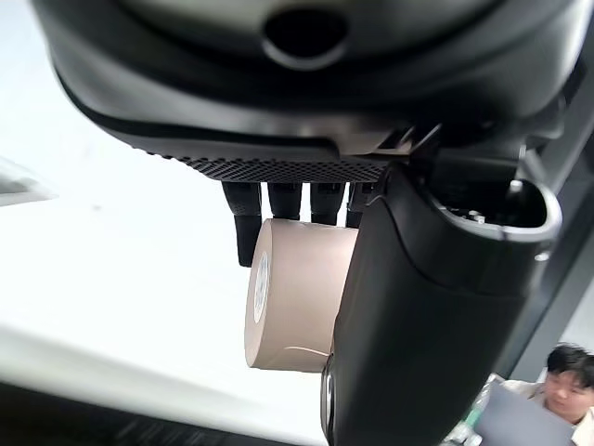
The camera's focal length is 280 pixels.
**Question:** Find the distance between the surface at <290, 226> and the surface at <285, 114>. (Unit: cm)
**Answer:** about 8.8 centimetres

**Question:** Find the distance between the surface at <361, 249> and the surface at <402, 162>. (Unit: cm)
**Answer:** about 2.4 centimetres

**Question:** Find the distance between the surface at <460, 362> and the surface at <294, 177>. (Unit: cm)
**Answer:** about 7.0 centimetres

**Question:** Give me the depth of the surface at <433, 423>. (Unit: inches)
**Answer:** about 2.9 inches

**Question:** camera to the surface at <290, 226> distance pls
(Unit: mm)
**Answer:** about 139 millimetres

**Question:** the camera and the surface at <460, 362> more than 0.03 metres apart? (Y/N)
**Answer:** Y

